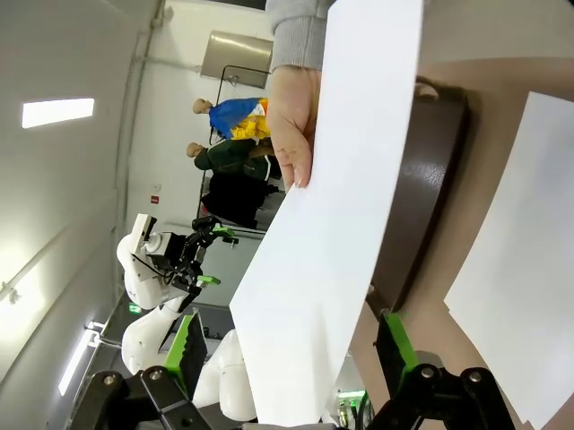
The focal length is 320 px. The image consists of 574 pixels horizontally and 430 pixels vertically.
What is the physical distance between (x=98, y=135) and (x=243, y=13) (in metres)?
2.316

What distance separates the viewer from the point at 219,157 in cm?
327.3

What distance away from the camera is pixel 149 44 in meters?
3.447

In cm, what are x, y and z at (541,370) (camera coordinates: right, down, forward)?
(24.2, 14.0, 21.9)

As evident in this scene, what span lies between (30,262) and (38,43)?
5.575 ft

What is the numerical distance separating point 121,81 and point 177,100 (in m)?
0.794

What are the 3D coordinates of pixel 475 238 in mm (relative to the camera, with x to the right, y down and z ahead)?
(234, 17, 360)

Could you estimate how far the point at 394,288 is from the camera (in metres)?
0.524

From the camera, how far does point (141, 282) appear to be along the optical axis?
62.6 centimetres

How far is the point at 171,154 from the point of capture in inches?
157.23

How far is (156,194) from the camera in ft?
13.608

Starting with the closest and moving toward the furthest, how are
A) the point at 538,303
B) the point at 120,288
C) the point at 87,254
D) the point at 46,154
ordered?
the point at 538,303 < the point at 46,154 < the point at 87,254 < the point at 120,288

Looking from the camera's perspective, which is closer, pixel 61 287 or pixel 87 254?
pixel 61 287

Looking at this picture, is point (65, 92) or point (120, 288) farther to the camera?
point (120, 288)

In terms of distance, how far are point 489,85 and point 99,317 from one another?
4.560 meters

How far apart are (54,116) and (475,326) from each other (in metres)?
2.912

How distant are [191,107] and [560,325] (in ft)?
13.814

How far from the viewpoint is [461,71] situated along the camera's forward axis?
406 mm

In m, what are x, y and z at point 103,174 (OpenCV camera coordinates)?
(-2.156, -0.590, 3.311)

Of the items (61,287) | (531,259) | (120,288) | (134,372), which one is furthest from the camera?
(120,288)

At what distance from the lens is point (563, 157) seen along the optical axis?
23.3 cm

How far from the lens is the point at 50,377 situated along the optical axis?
7.453ft

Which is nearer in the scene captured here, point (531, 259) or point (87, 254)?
point (531, 259)
